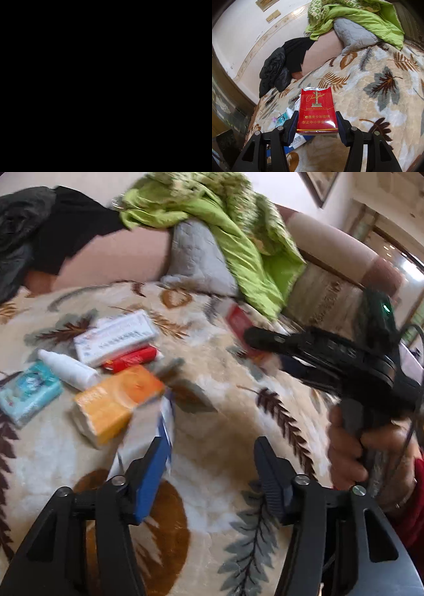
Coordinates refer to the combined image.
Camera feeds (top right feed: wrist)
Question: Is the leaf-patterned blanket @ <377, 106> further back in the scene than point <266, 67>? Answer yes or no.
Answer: no

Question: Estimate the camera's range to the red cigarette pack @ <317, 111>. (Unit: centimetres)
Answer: 10.8

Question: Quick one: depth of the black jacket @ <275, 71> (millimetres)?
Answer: 547

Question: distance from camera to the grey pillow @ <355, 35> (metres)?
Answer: 0.337

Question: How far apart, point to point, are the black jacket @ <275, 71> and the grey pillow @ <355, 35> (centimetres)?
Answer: 58.6

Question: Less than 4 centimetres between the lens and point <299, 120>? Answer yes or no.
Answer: no

